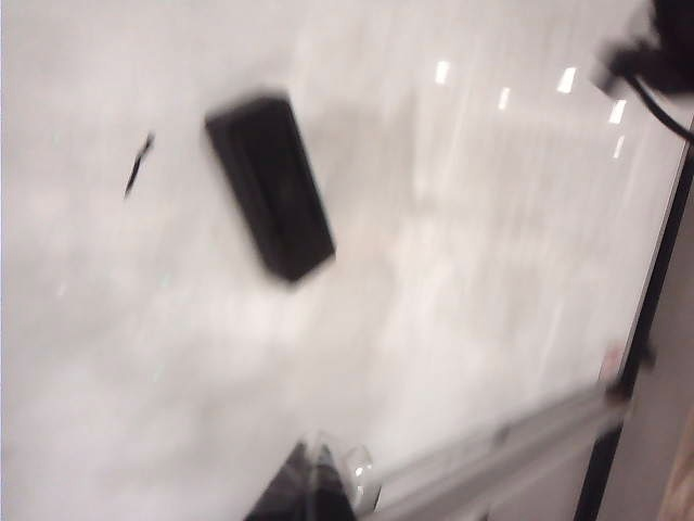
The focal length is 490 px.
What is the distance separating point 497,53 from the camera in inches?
18.52

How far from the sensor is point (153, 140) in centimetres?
28.8

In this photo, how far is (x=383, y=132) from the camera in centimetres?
40.4

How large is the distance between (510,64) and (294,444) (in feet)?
1.36

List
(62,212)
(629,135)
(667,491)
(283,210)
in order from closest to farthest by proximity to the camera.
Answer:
(62,212) < (283,210) < (629,135) < (667,491)

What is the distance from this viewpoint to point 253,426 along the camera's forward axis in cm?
40.1

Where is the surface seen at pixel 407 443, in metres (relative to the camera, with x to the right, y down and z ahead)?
(0.058, 0.207, 0.563)

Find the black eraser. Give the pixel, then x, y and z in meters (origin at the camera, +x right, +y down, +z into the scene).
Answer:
[268,183], at (-0.057, -0.050, 0.317)

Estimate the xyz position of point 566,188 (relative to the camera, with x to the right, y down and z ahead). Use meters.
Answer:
(0.271, -0.095, 0.638)

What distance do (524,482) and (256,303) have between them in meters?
0.47

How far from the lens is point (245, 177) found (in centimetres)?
30.9

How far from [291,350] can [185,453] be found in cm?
10.7

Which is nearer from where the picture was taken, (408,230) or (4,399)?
(4,399)

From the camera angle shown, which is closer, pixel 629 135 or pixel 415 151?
pixel 415 151

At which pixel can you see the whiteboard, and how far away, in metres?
[455,271], 0.527 metres

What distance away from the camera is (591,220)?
0.71 metres

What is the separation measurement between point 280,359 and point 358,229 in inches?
4.94

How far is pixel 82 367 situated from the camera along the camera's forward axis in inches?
11.73

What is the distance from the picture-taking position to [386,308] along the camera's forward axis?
469mm
